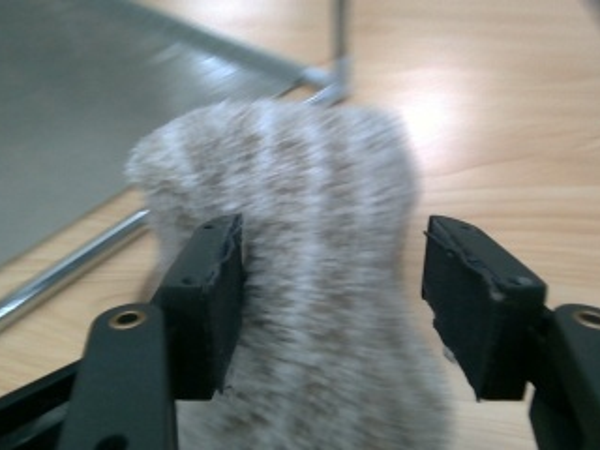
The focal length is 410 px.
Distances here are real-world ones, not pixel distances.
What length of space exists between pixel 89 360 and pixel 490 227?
6.97 inches

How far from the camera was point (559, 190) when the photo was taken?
0.665ft

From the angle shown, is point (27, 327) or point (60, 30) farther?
point (60, 30)

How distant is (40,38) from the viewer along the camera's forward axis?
1.171ft

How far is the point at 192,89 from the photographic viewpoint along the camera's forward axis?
28.6cm

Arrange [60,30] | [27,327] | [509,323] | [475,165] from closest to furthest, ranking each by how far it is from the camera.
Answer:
[509,323] → [27,327] → [475,165] → [60,30]

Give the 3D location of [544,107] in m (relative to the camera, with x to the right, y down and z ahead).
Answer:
(0.152, -0.073, 0.251)

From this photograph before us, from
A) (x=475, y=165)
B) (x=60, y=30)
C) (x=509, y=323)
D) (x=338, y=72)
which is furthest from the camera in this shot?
(x=60, y=30)

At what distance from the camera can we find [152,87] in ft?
0.951

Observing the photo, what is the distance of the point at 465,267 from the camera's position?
0.079 meters

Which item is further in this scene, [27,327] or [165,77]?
[165,77]

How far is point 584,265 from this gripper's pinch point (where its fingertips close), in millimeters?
127

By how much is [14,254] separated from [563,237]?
254 millimetres

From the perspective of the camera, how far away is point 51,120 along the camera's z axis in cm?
26.8

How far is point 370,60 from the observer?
30.3cm

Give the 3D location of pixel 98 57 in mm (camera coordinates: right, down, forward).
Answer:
(-163, -136, 327)

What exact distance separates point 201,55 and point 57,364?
251 mm

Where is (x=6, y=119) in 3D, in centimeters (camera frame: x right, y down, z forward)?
(-19.7, -7.1, 27.1)

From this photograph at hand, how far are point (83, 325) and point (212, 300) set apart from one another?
0.396ft

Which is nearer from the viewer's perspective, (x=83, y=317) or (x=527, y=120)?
(x=83, y=317)

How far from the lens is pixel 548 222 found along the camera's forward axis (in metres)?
0.189

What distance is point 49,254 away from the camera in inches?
7.50

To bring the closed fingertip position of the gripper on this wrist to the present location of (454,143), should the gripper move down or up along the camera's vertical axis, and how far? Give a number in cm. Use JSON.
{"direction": "up", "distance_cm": 5.3}

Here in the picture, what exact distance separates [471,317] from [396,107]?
8.10 inches

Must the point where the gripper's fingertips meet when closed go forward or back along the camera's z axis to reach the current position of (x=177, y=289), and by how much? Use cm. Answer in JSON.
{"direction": "back", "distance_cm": 4.3}

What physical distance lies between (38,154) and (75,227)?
0.076 metres

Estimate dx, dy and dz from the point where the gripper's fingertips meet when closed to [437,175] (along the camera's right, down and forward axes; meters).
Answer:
(0.064, -0.033, 0.102)
